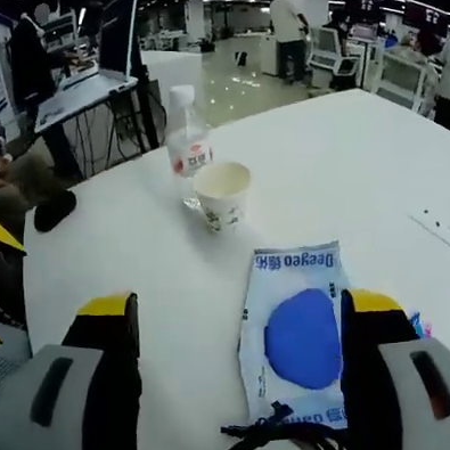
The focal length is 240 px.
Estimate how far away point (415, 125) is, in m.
0.600
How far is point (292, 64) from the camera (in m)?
3.161
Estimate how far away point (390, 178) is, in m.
0.399
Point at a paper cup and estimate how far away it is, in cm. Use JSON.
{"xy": [222, 185], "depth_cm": 28.7}
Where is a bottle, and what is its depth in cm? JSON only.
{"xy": [186, 131], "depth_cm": 28.3}
